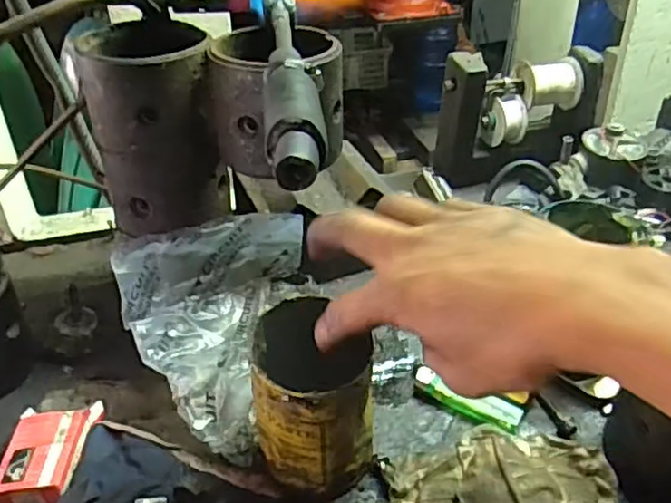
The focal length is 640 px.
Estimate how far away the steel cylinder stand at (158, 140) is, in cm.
46.9
